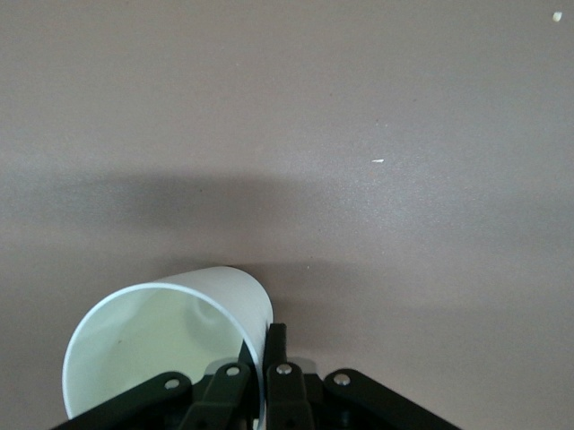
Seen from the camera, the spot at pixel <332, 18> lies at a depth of 194 mm.
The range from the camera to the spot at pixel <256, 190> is 201 mm.
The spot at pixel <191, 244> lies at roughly 203 mm from the camera.
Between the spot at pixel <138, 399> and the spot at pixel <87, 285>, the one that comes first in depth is the spot at pixel <138, 399>.
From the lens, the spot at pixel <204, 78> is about 198 mm away.
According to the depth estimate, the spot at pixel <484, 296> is 202 mm from the camera.
